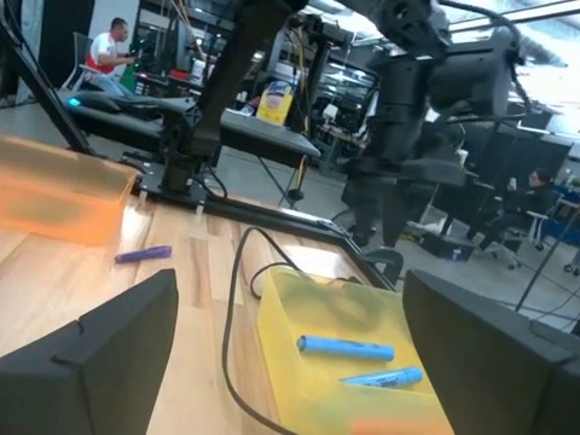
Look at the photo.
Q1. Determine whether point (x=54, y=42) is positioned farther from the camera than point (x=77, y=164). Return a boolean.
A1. True

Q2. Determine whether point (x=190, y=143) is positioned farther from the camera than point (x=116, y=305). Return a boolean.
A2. True

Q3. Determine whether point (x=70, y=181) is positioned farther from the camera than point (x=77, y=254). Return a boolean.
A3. True

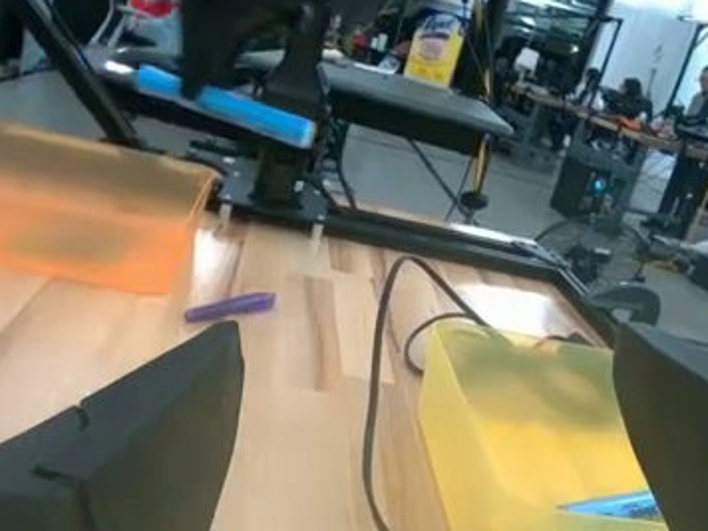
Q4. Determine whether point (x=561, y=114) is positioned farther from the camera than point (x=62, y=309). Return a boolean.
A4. True

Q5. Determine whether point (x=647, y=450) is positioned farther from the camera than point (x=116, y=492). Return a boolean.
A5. True

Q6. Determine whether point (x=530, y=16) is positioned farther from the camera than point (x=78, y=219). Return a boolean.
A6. True

